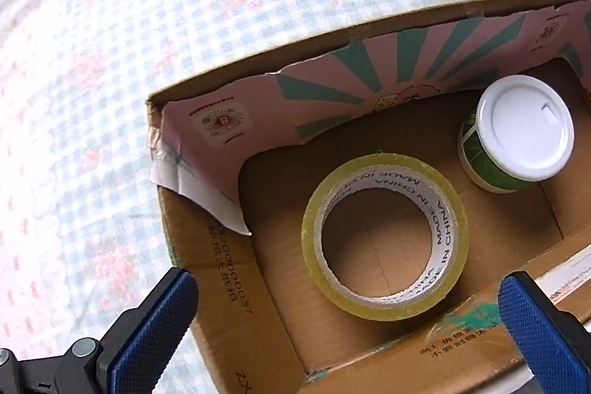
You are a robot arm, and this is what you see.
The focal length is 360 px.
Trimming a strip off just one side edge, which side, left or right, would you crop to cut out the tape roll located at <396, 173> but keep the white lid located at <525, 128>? Left.
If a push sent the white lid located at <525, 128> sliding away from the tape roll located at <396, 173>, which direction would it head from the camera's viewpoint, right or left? Right.
